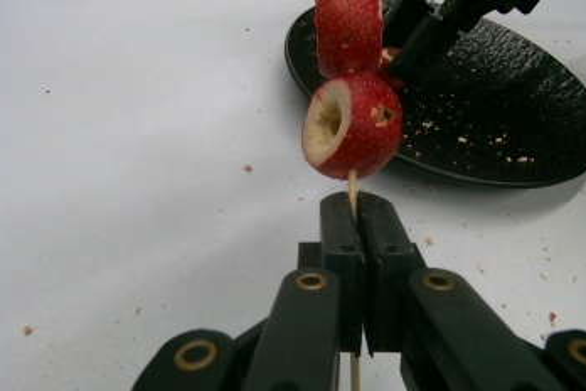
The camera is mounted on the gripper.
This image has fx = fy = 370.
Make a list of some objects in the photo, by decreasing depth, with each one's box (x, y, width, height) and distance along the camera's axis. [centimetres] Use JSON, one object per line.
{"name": "red fruit piece", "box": [315, 0, 69, 78], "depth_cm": 10.9}
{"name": "red fruit piece", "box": [301, 71, 101, 109], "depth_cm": 9.7}

